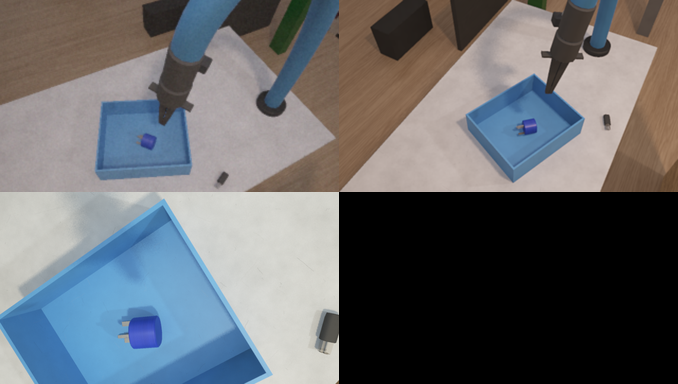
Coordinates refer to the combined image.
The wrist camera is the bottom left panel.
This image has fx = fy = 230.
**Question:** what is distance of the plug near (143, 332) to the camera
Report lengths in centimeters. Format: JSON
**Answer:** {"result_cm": 26.4}

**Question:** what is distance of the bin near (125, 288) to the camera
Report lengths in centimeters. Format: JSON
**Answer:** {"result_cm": 30.2}

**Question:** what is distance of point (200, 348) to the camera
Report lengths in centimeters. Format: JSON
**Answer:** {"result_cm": 29.5}

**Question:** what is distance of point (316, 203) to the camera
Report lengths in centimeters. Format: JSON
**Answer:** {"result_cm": 26.1}

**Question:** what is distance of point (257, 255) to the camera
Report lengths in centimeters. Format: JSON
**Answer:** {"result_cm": 27.6}

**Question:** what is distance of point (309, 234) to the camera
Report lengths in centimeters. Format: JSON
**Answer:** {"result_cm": 26.5}

